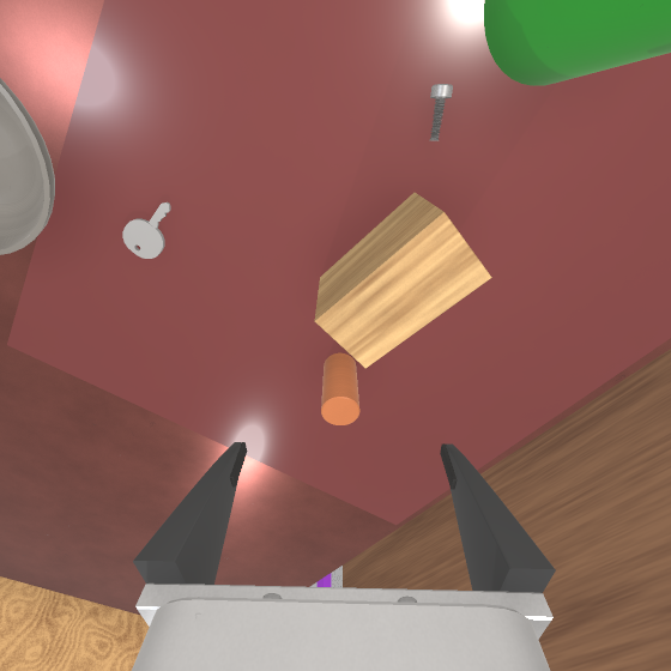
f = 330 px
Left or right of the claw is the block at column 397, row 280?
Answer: right
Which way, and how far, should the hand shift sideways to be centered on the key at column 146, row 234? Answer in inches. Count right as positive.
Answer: -5.3
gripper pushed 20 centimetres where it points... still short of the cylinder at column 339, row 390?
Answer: No.
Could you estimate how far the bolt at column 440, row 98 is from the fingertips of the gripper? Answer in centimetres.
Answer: 19.2
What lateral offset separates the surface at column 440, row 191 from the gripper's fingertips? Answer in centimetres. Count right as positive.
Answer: 6.1
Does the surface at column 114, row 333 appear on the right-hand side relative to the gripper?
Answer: No.
